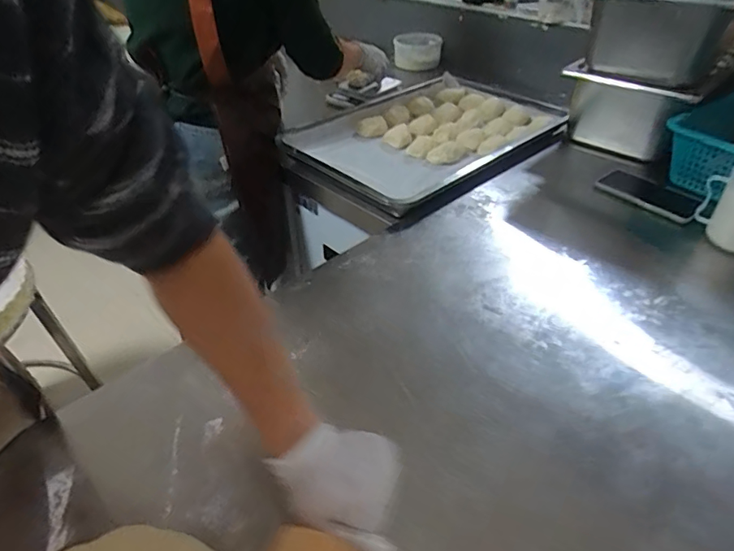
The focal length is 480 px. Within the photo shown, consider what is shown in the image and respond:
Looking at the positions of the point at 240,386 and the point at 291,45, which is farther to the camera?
the point at 291,45

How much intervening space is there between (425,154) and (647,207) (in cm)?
42.4

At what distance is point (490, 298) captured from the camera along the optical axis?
26.15 inches

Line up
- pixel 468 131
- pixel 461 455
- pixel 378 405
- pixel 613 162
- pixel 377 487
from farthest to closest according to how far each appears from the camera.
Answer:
pixel 468 131, pixel 613 162, pixel 378 405, pixel 461 455, pixel 377 487

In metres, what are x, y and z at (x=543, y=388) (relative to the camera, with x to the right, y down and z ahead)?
(0.202, 0.129, 0.550)

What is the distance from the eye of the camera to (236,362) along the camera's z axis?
0.42 meters

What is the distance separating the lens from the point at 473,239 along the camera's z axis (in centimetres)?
78.3

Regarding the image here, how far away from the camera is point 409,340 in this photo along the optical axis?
62.0cm

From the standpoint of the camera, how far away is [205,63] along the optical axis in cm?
90.9

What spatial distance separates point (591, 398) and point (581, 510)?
0.13 meters

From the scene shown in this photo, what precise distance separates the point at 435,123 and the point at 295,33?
0.37 meters

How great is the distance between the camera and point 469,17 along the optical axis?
1417mm

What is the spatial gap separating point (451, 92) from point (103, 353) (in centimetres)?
108.8

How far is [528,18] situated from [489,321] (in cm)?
106.5

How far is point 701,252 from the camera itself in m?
0.78

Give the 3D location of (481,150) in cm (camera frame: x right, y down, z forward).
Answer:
(23.5, -25.7, 99.5)

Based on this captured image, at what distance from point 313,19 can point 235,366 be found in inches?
31.16

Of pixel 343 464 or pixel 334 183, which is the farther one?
pixel 334 183

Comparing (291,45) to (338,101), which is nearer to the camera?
(291,45)

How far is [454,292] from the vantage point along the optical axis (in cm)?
67.6

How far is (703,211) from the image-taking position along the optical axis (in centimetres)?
74.9

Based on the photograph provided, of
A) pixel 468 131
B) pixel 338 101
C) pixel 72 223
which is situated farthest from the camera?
pixel 338 101

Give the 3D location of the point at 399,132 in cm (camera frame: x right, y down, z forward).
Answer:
(7.3, -32.5, 109.2)
